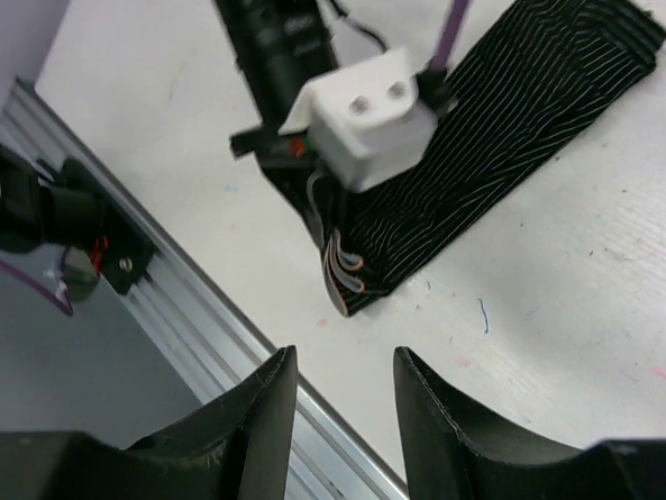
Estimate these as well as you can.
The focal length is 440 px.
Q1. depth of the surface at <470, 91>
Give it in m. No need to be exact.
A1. approx. 0.31 meters

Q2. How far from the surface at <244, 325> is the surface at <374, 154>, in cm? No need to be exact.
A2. approx. 27 centimeters

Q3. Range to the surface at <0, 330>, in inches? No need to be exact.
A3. approx. 24 inches

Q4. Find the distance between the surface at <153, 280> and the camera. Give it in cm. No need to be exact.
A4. approx. 47 centimeters

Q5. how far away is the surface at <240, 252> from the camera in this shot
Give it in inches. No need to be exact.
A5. approx. 16 inches

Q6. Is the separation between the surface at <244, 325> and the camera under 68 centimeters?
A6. yep

